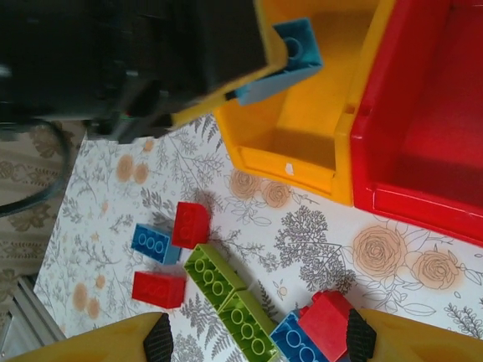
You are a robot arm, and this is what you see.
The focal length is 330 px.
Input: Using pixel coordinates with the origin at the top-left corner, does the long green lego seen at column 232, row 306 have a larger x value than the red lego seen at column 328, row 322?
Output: no
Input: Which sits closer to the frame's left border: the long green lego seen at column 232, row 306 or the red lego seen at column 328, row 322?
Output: the long green lego
